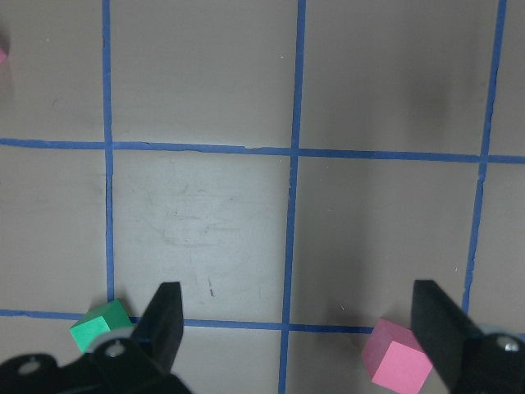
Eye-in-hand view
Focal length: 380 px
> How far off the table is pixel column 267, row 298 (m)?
Its height is 0.000 m.
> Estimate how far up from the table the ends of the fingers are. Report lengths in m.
The tips are 0.339 m up.
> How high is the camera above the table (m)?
It's 0.491 m up.
